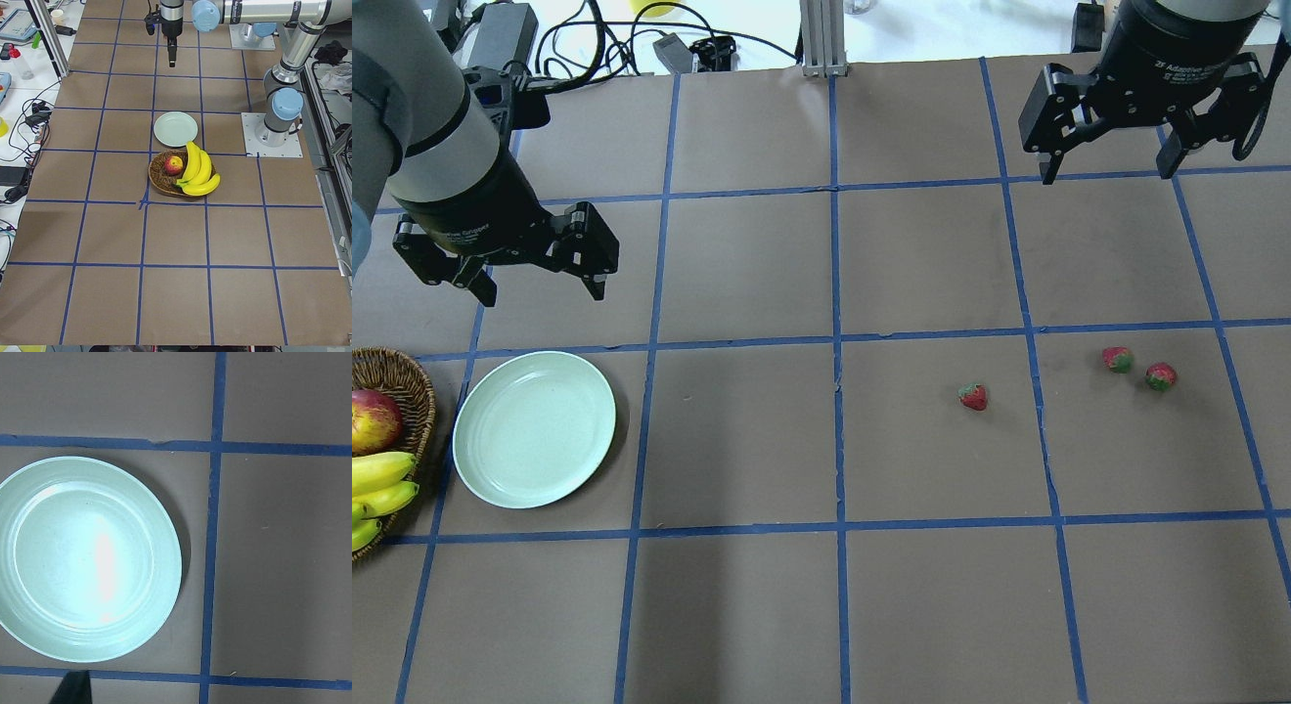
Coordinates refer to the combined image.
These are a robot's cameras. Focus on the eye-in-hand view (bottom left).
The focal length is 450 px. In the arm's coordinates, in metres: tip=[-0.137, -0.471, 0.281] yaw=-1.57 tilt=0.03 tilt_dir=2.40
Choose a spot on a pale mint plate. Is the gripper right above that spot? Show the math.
Pale mint plate: at (78, 558)
Where the gripper would land: (216, 546)
Offset right in the picture: about -0.133 m
Offset up in the picture: about -0.010 m
Picture right, in the arm's axes = (cos(yaw), sin(yaw)) = (cos(-1.57), sin(-1.57)) = (0.001, -1.000)
Picture up, in the arm's axes = (-sin(yaw), cos(yaw)) = (1.000, 0.001)
Move = offset right * picture right + offset up * picture up = -0.133 * (0.001, -1.000) + (-0.010) * (1.000, 0.001) = (-0.010, 0.133) m
New position = tip + move = (-0.137, -0.471) + (-0.010, 0.133) = (-0.147, -0.338) m
Length of the move = sqrt((-0.010)^2 + 0.133^2) = 0.133 m
Lined up (within 0.02 m)? 0.133 >= 0.02, so no
